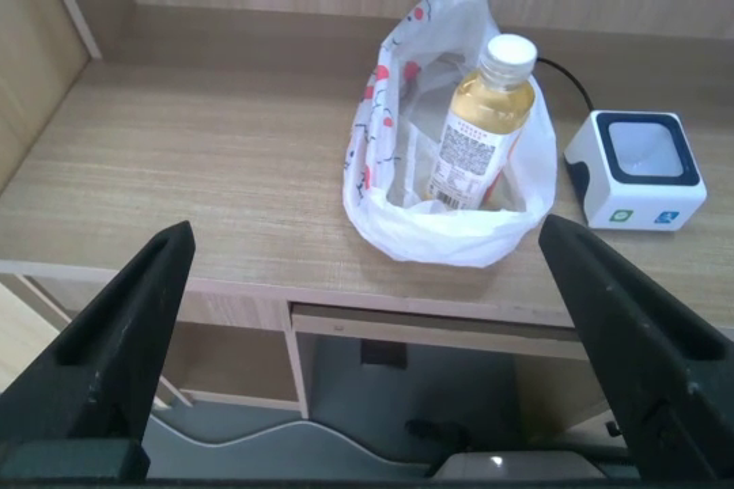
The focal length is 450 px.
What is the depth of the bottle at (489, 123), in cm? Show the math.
True size: about 5.8 cm
Edges: (450, 105), (516, 136)
Apparent size = sqrt((516 - 450)^2 + (136 - 105)^2) = 73 px
Distance = focal length * true size / apparent size = 450 * 5.8 / 73 = 35.8 cm
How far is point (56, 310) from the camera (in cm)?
57.5
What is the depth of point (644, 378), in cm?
8.7
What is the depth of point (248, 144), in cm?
50.9
